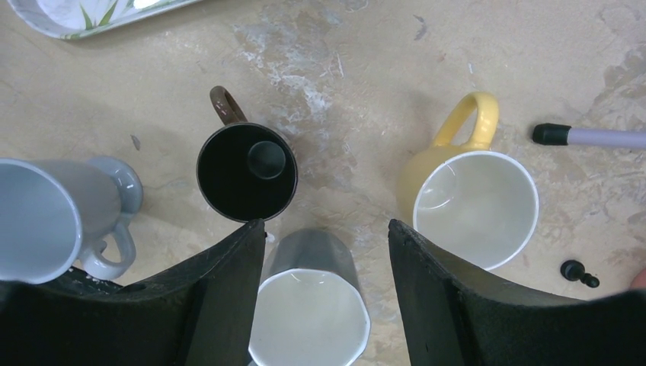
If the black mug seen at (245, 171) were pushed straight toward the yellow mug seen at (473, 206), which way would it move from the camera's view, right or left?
Right

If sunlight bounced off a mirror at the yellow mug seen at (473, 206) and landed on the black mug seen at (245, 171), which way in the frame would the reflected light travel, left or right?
Left

